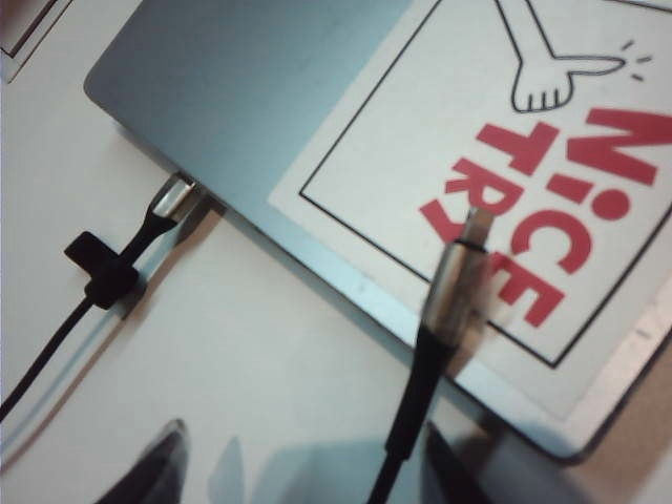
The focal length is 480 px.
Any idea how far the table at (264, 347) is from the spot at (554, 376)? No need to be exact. It comes to 8 cm.
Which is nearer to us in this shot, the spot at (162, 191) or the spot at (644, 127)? That's the spot at (644, 127).
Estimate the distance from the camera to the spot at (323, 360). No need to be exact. I'd estimate 13 cm.
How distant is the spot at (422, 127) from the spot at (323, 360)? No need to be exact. Around 7 cm, point to point.
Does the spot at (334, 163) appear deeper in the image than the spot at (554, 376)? yep
